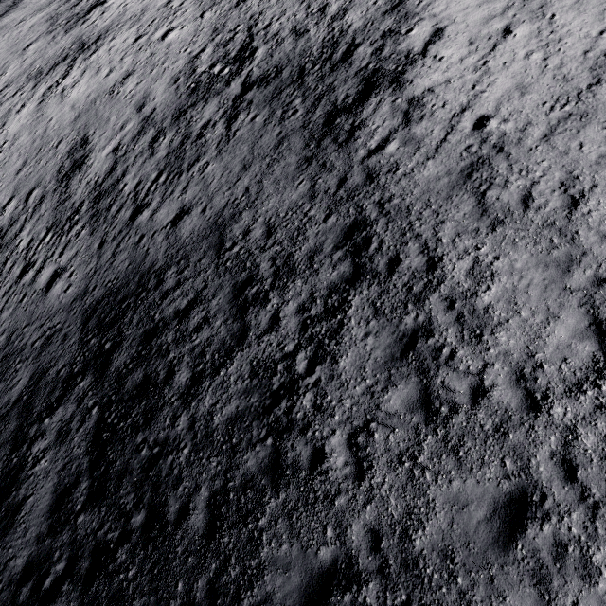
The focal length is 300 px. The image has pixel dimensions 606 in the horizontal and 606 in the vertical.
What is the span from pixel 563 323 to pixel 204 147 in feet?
52.0

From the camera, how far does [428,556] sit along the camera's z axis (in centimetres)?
610

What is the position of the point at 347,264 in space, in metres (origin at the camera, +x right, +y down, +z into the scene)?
(1.44, -1.23, 9.69)

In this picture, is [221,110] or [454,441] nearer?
[454,441]

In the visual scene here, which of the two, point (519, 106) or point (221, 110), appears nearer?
point (519, 106)

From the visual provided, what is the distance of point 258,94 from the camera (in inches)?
611

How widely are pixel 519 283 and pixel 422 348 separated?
299cm

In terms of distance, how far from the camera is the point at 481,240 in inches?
340

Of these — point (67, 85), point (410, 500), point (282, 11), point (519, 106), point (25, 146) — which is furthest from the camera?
point (67, 85)

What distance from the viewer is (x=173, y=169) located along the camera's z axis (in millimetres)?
15227

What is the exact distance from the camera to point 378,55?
14.0 meters

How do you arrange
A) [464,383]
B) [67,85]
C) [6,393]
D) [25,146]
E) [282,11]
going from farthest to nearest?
[67,85] → [25,146] → [282,11] → [6,393] → [464,383]

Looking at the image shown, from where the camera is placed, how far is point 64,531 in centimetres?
957

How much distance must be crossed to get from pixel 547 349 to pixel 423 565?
5.35m

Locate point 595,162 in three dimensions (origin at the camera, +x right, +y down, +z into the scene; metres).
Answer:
(8.42, -4.05, 8.73)

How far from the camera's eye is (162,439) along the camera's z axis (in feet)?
31.1

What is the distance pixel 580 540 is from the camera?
5.52 metres

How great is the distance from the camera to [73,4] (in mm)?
32312

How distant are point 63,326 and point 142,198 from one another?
23.2 ft

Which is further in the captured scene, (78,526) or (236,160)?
(236,160)

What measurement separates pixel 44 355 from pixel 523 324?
18150mm

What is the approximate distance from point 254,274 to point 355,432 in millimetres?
6155

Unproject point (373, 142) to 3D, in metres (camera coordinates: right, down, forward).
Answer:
(2.70, -6.14, 11.59)
